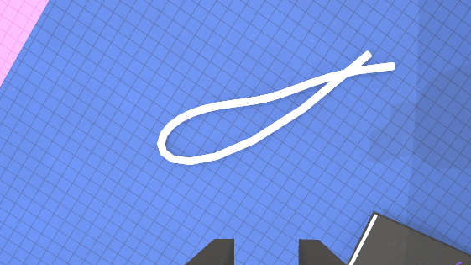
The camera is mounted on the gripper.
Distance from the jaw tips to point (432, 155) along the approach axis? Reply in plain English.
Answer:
134 millimeters.
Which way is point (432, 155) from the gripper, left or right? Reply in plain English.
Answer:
I'd say right.
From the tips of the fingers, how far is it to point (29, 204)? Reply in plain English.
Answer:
241 millimeters.
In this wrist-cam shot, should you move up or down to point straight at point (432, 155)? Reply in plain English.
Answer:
It's up.
